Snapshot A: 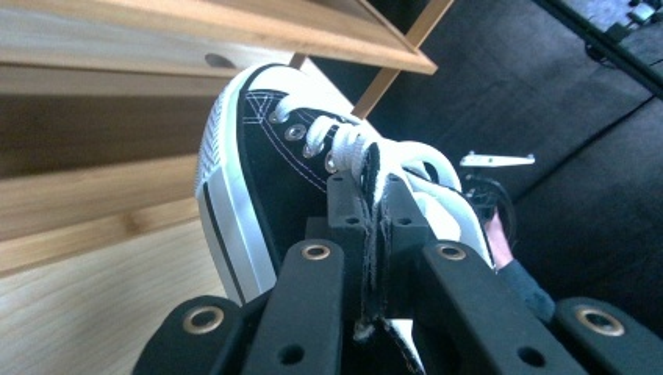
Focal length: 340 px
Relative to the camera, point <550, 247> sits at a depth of 1150 mm.
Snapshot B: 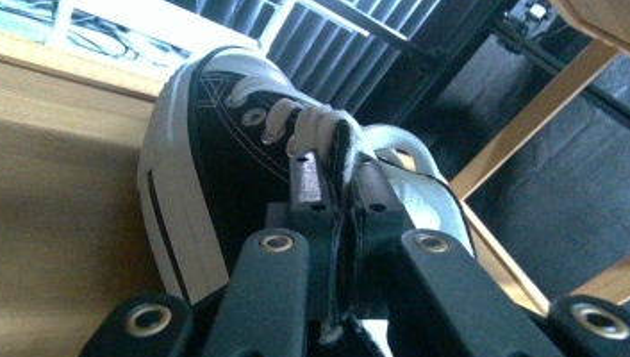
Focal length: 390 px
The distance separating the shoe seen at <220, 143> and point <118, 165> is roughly 64 mm.
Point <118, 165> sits 170 mm from the camera.
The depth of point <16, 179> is 136 mm.
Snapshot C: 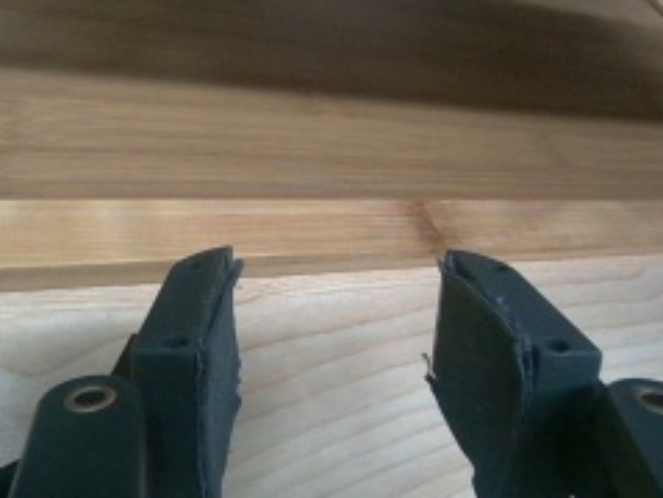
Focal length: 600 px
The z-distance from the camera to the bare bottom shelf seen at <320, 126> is 209 mm.
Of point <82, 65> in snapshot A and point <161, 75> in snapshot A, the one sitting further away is point <161, 75> in snapshot A.
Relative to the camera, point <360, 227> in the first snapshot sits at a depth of 81 mm.
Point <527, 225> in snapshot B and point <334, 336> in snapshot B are 1259 mm apart.
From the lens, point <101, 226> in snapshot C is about 141 mm away.
